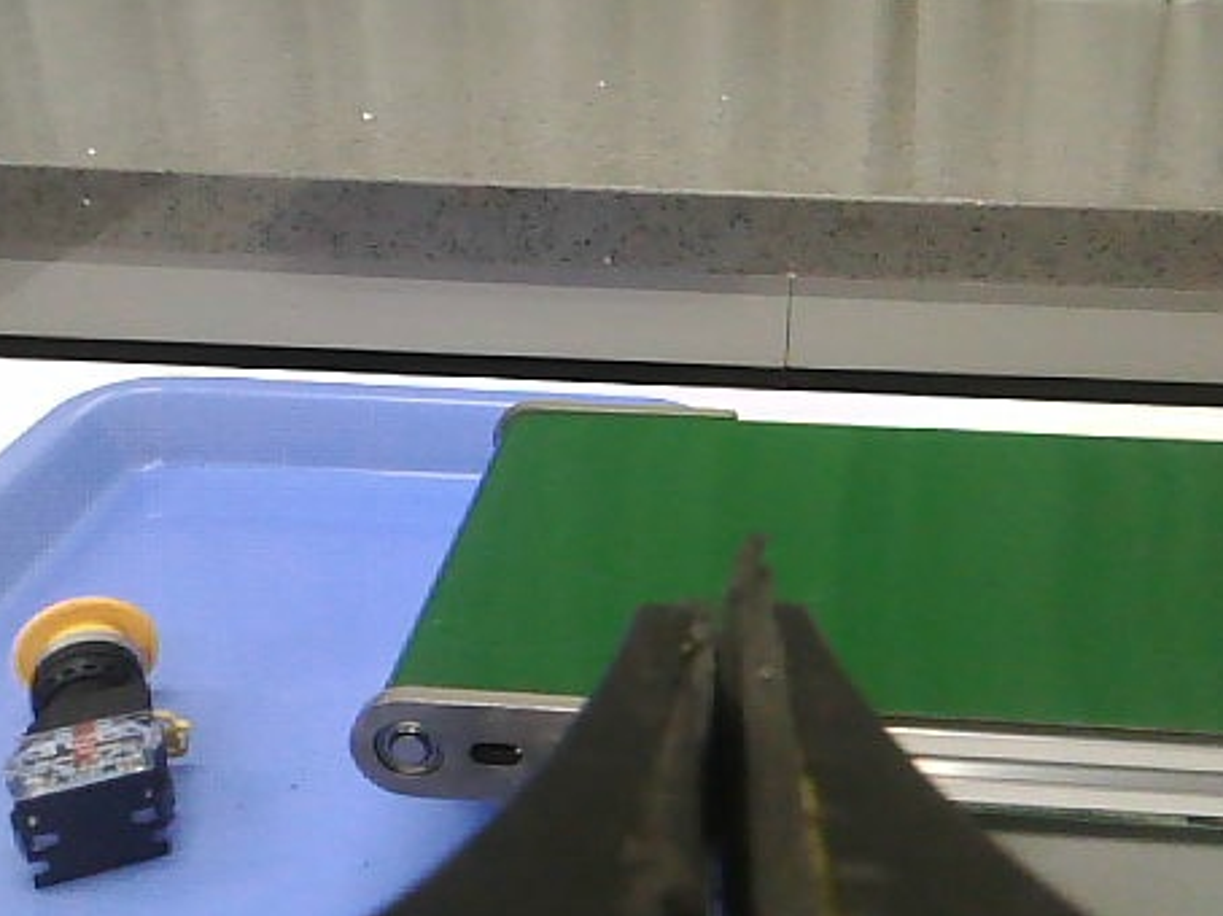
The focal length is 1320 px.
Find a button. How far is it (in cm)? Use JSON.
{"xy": [84, 720], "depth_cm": 35.0}
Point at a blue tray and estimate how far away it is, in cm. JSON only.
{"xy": [268, 502], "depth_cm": 51.3}
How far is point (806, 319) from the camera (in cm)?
62.0
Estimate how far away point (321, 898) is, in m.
0.34
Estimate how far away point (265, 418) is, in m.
0.53
